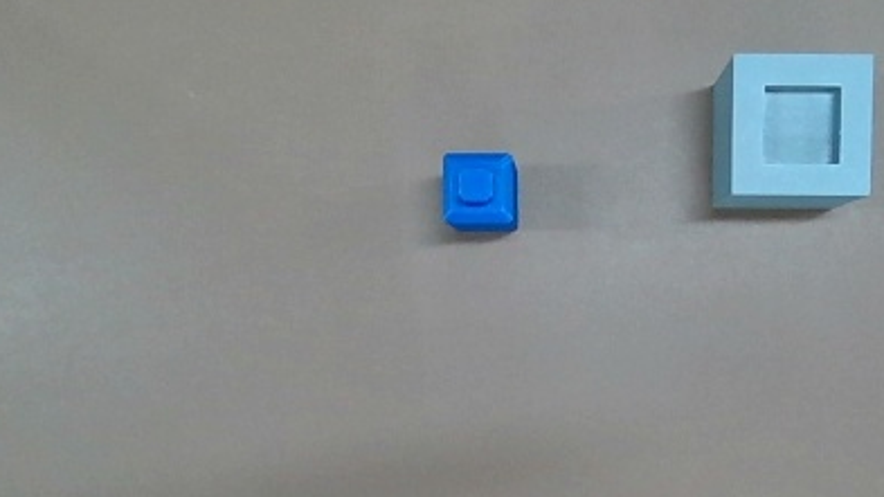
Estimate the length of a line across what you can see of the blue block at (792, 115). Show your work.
Real span ≈ 9.7 cm
Endpoints: (792, 55), (792, 208)
Apparent span = 208 - 55 = 153 px
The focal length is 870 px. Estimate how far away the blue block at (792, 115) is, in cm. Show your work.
Distance from the camera = focal length * real span / apparent span = 870 * 9.7 / 153 = 55.2 cm
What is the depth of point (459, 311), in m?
0.640
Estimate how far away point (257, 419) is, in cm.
64.5
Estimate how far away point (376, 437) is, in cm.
64.7
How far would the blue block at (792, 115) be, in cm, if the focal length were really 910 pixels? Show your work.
Distance from the camera = focal length * real span / apparent span = 910 * 9.7 / 153 = 57.7 cm
